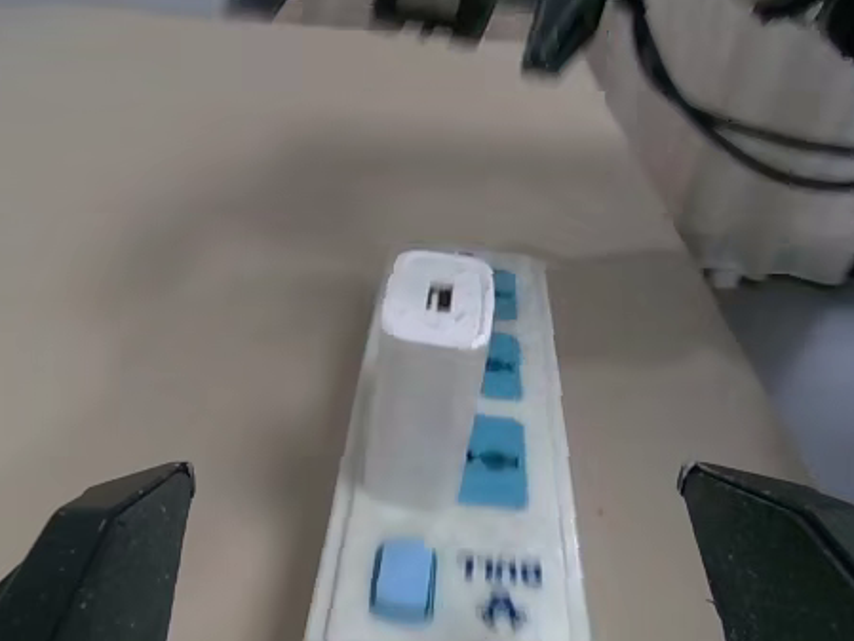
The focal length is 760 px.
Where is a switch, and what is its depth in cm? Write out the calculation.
Pixel: (402, 577)
Edges: (399, 623), (408, 538)
Size in the image = √((408 - 399)² + (623 - 538)²) = 85 px
True size ≈ 1.8 cm
Distance from the camera = focal length · true size / size in the image = 760 · 1.8 / 85 = 16.1 cm
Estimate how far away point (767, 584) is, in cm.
8.3
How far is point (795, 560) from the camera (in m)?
0.078
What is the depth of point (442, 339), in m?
0.139
